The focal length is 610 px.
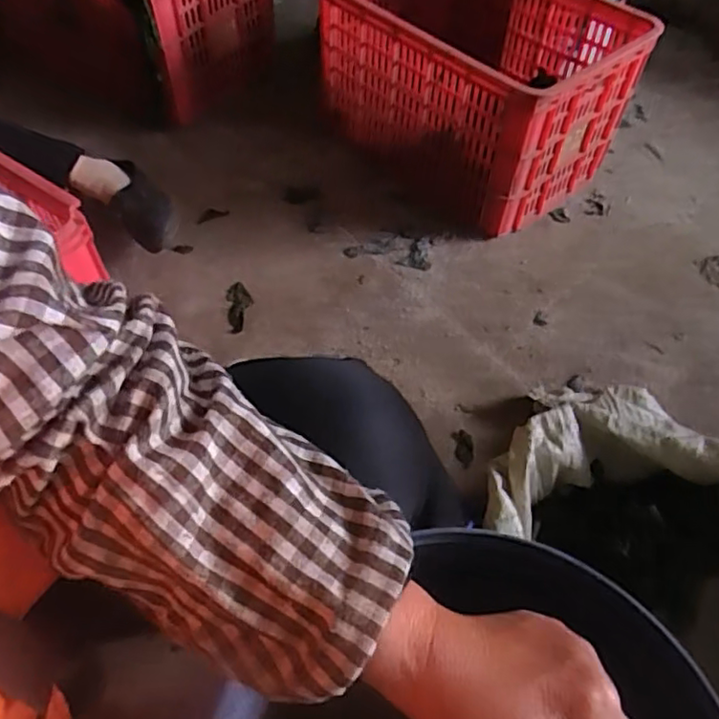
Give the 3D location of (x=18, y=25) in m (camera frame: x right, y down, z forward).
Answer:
(-0.698, -0.684, 1.244)

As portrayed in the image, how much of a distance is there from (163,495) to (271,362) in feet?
0.456

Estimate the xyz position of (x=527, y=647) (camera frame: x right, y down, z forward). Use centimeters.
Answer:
(7.4, 12.6, 27.0)

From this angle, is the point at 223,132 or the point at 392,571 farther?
the point at 223,132

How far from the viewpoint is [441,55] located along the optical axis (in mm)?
978

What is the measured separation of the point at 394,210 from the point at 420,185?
78mm

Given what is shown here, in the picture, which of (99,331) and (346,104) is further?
(346,104)

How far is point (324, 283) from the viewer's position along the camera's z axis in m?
1.055

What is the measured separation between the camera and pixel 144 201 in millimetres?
1066

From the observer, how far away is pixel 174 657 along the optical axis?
70.6 centimetres

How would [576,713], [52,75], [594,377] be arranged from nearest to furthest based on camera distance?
[576,713]
[594,377]
[52,75]

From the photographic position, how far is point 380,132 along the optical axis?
3.961ft

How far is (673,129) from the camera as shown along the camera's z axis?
1347 mm

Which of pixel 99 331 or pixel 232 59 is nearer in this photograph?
pixel 99 331

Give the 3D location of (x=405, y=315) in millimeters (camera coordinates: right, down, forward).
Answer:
(78, -73, 1029)

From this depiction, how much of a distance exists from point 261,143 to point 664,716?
4.087 feet

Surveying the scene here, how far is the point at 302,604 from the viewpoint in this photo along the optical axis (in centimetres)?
25.3

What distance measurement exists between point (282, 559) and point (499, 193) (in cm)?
90.9

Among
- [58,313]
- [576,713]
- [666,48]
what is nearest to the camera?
[58,313]

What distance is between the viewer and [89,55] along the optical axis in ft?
3.973

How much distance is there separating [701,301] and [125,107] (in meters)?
1.176

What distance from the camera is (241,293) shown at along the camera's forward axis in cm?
104.0

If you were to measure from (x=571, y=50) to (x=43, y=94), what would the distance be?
1084mm
